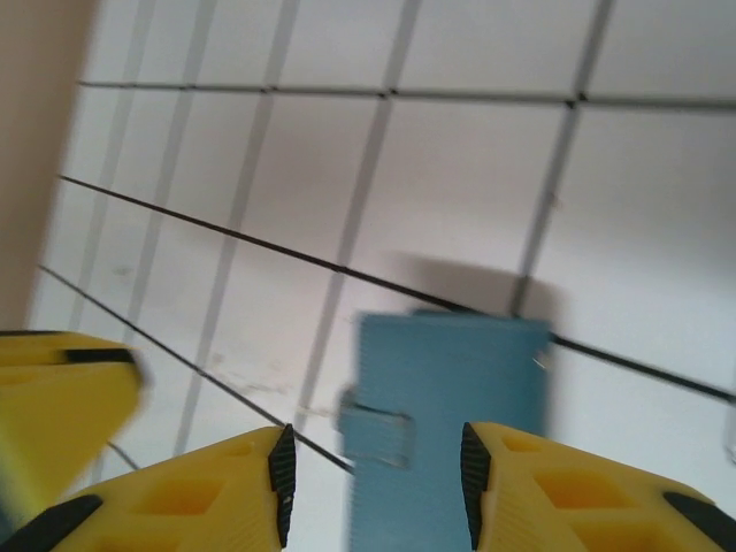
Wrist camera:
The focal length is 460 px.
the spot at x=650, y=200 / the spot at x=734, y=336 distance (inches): 2.2
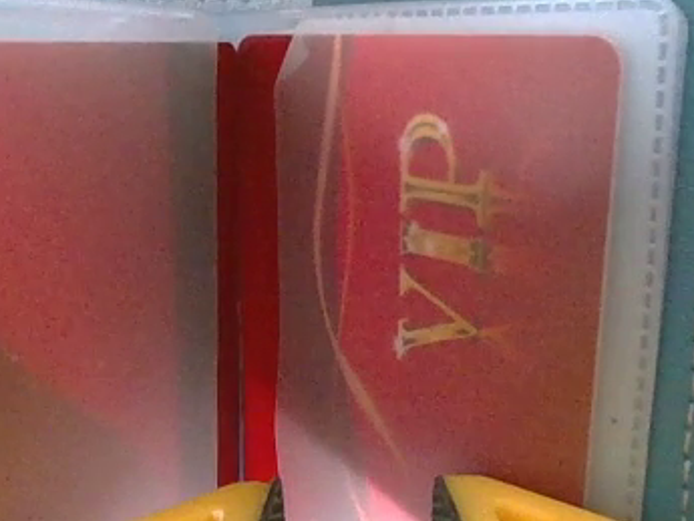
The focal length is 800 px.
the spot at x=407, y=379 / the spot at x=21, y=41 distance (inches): 2.3
